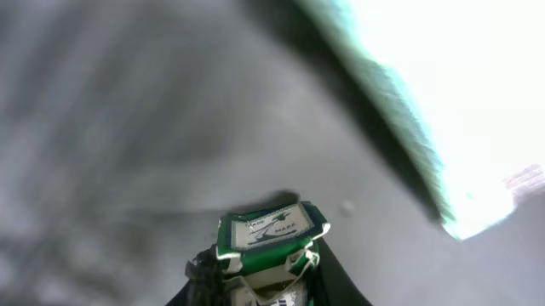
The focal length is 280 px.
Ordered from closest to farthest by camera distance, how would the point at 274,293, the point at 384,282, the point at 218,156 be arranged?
the point at 274,293 < the point at 218,156 < the point at 384,282

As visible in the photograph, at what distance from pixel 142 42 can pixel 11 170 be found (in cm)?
5.8

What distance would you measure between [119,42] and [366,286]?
0.136 meters

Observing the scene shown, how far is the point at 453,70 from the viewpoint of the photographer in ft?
0.315

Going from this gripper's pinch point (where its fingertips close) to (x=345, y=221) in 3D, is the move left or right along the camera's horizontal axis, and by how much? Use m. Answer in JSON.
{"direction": "right", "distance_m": 0.030}

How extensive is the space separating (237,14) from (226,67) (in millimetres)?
15

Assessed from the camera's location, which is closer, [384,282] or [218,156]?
[218,156]

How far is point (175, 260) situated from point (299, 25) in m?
0.094

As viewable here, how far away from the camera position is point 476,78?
0.098 meters

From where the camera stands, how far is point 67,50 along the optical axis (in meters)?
0.077

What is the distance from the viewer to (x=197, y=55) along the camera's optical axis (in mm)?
82

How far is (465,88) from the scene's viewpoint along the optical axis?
9.9 cm

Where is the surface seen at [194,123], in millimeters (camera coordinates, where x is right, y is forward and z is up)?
(-25, 89, 10)

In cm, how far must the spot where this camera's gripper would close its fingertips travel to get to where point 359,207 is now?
4.0

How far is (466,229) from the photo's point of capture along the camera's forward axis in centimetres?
12.4

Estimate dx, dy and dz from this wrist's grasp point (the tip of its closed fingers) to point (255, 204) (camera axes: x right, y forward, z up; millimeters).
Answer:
(-6, 7, 15)

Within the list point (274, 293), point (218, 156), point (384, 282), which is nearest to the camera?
point (274, 293)

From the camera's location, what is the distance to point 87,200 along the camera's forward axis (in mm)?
92

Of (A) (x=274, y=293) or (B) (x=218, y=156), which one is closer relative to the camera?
(A) (x=274, y=293)

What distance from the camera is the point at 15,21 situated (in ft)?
0.241

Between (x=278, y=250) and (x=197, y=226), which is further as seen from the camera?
(x=197, y=226)

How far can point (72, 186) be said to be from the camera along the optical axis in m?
0.090

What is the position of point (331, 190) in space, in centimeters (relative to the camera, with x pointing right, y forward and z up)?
(2.2, 10.5, -1.4)

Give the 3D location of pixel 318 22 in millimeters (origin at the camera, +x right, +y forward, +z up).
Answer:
(14, 85, 40)

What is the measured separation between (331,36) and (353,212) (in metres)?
0.066

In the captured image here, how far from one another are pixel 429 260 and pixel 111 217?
0.135 metres

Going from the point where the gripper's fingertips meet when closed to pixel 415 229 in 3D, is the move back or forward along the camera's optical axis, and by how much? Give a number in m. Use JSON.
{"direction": "forward", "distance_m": 0.024}
